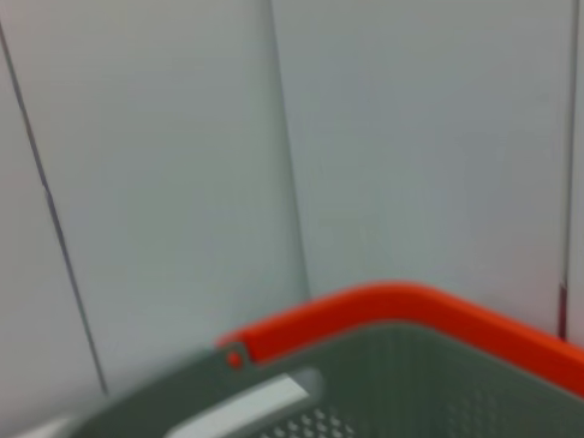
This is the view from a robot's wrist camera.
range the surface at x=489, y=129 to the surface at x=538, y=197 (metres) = 0.056
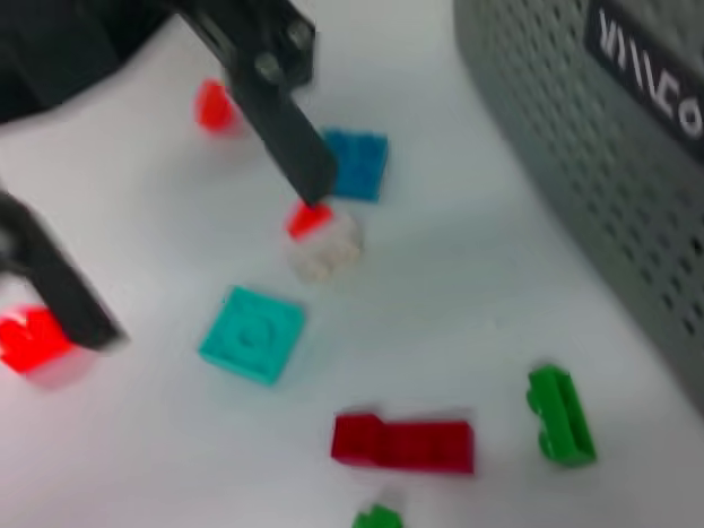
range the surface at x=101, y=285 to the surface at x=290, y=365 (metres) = 0.097
